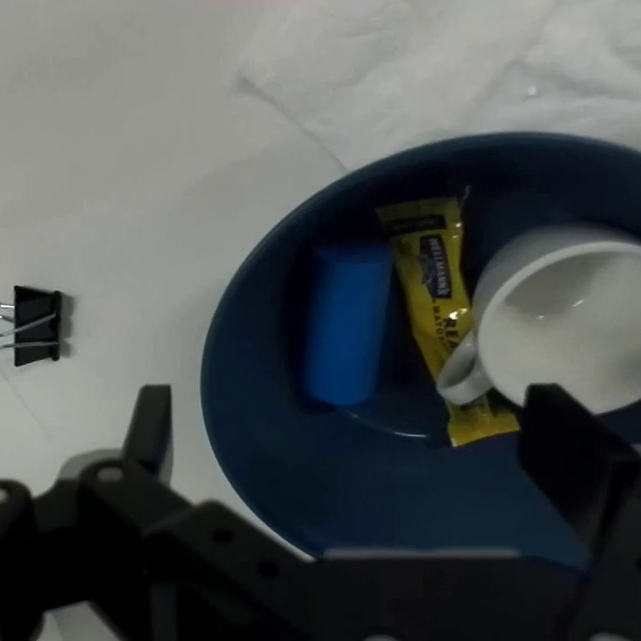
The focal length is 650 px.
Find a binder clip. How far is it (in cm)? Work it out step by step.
Position in the image: (35, 319)
Endpoints: (14, 365), (17, 286)
Span in pixels = √((17 - 14)² + (365 - 286)²) = 79 px
Physical span ≈ 3.5 cm
Depth = focal length × physical span / span in pixels = 650 × 3.5 / 79 = 28.8 cm
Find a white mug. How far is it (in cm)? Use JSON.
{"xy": [585, 301], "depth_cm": 20.9}
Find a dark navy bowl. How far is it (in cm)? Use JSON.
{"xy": [348, 474], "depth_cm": 26.2}
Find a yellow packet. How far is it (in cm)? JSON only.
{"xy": [423, 228], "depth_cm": 23.8}
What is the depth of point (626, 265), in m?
0.198
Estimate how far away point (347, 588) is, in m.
0.080
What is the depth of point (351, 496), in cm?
25.7
